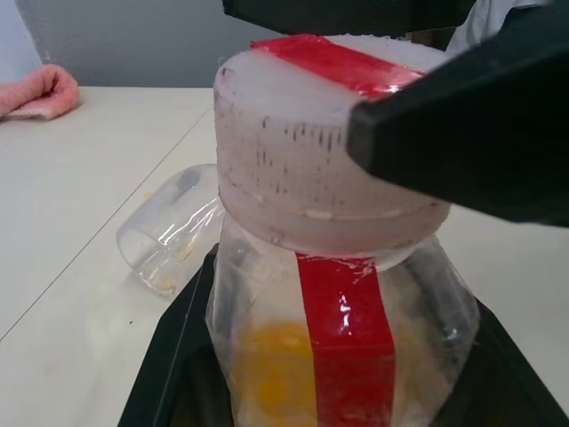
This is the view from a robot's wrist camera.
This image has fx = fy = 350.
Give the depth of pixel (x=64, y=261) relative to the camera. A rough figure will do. 27 centimetres
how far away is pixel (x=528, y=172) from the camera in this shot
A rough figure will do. 4 centimetres
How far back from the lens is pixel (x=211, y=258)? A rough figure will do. 7 centimetres
